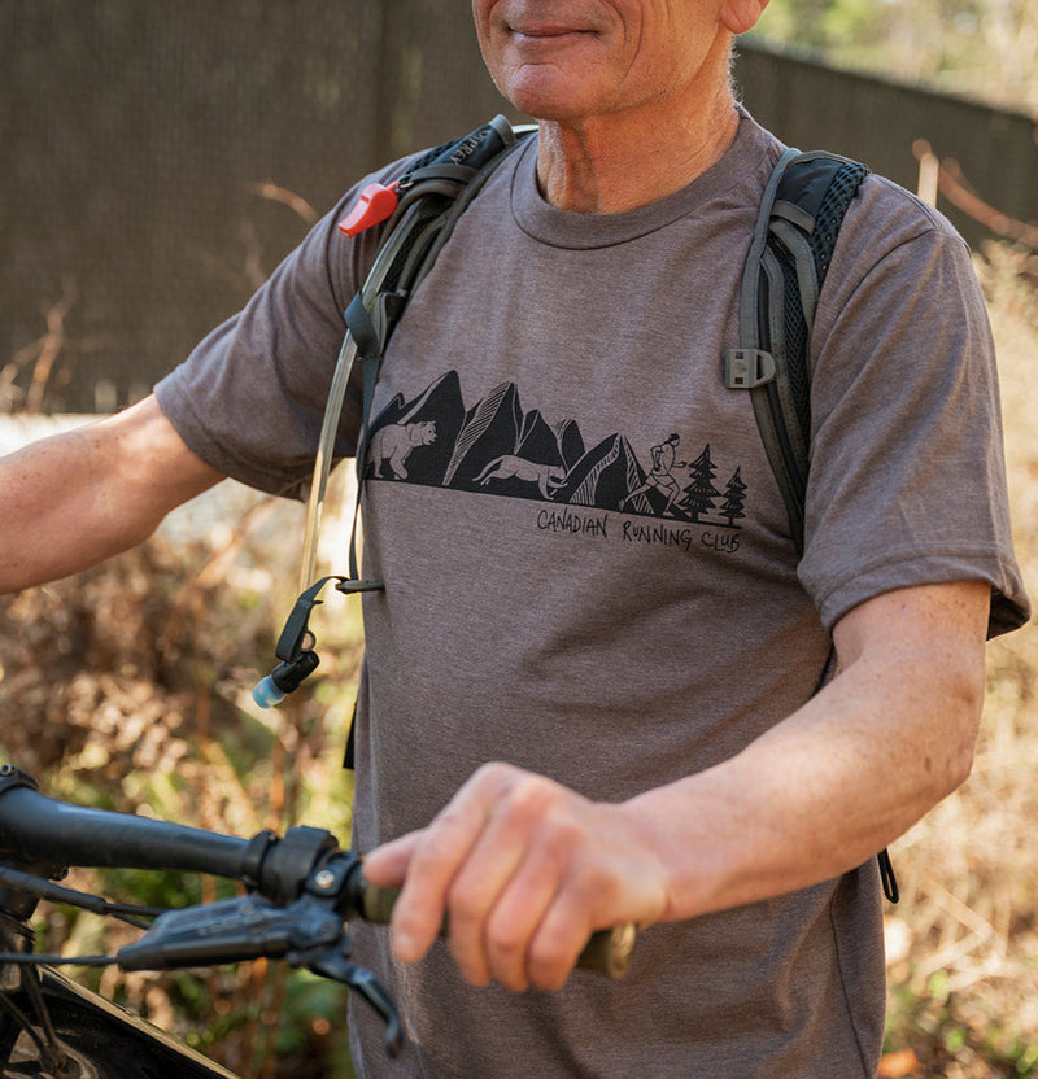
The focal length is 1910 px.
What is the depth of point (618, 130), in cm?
136.7
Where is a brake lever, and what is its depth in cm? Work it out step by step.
Position in the image: (264, 939)
Endpoints: (152, 924), (388, 994)
Apparent size = sqrt((388 - 152)^2 + (994 - 924)^2) = 246 px
Real size: about 12.3 cm
Distance from the camera = focal length * real size / apparent size = 1910 * 12.3 / 246 = 95.5 cm
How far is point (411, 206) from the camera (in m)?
1.477
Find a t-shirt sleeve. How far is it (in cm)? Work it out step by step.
Position in the image: (905, 418)
Endpoints: (889, 184), (912, 581)
Apparent size = sqrt((912 - 889)^2 + (581 - 184)^2) = 398 px
Real size: about 24.6 cm
Distance from the camera = focal length * real size / apparent size = 1910 * 24.6 / 398 = 118.1 cm
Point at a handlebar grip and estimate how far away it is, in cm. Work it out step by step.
Position in the image: (591, 959)
Endpoints: (360, 899), (629, 956)
Apparent size = sqrt((629 - 360)^2 + (956 - 899)^2) = 275 px
Real size: about 13.3 cm
Distance from the camera = focal length * real size / apparent size = 1910 * 13.3 / 275 = 92.4 cm
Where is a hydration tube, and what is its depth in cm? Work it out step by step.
Position in the image: (373, 340)
Endpoints: (269, 703), (497, 117)
Apparent size = sqrt((497 - 269)^2 + (703 - 117)^2) = 629 px
Real size: about 48.3 cm
Distance from the camera = focal length * real size / apparent size = 1910 * 48.3 / 629 = 146.7 cm
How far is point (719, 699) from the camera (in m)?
1.289
